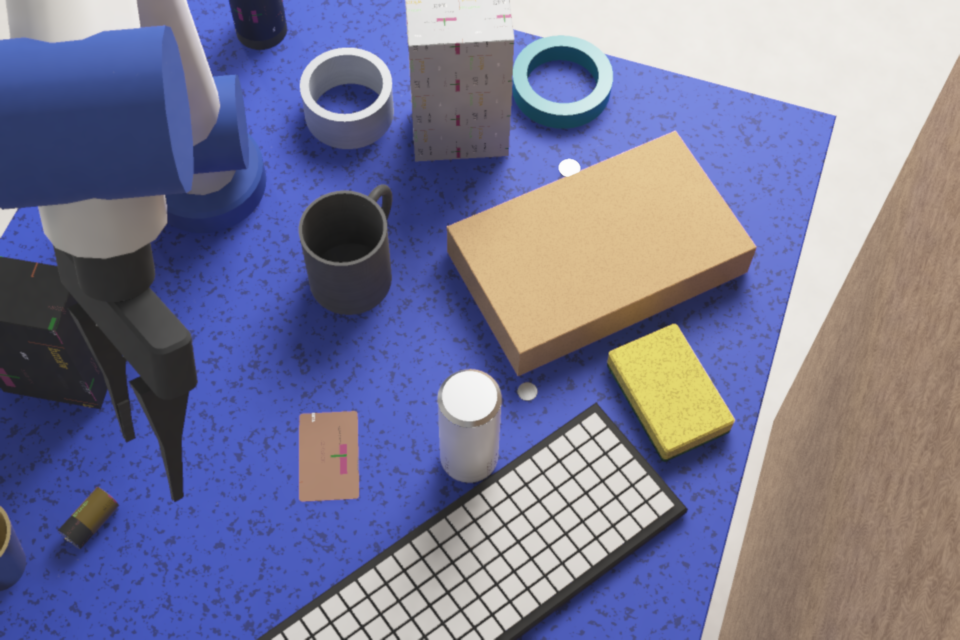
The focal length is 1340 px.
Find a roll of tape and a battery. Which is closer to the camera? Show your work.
Roll of tape: pixel (341, 73), depth ~ 140.5 cm
Battery: pixel (88, 517), depth ~ 116.7 cm
Depths: 116.7 < 140.5
Closer to the camera: battery
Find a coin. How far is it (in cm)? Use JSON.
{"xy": [569, 167], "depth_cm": 137.2}
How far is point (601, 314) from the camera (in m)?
1.239
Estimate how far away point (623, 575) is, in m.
1.173
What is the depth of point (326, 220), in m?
1.275
